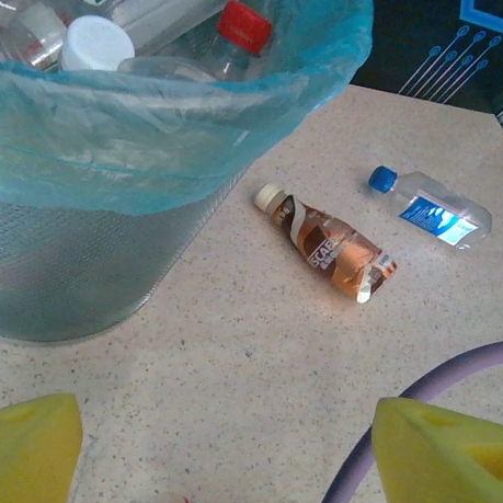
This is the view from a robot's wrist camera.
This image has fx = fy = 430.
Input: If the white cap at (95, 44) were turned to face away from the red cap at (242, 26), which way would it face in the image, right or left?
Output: left
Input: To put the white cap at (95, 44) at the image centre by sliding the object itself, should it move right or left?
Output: right
